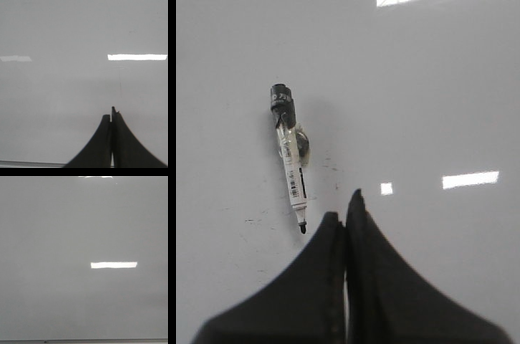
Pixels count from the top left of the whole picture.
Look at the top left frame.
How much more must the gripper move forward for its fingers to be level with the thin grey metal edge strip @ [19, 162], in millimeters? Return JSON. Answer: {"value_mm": 163}
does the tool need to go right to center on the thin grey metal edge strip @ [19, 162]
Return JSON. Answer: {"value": false}
